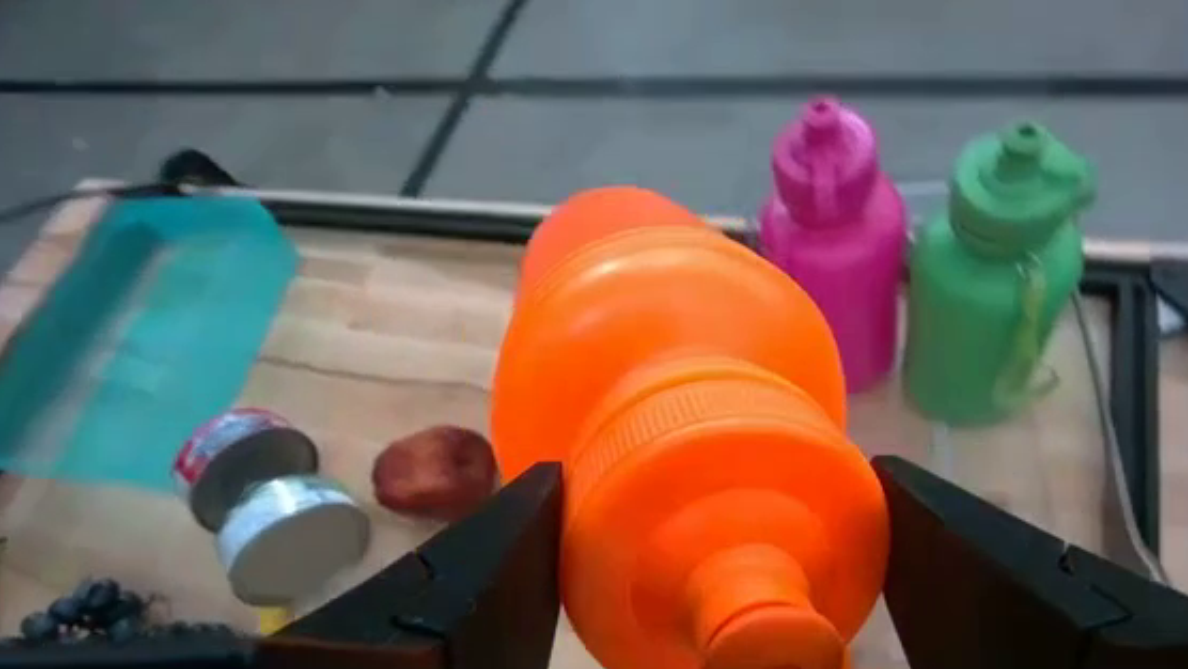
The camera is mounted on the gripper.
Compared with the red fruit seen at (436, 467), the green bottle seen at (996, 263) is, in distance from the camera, closer.
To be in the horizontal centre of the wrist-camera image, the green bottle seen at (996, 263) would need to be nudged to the left.
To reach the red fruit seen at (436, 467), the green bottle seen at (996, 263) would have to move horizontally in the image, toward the left.
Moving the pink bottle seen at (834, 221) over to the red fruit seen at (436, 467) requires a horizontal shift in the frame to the left.
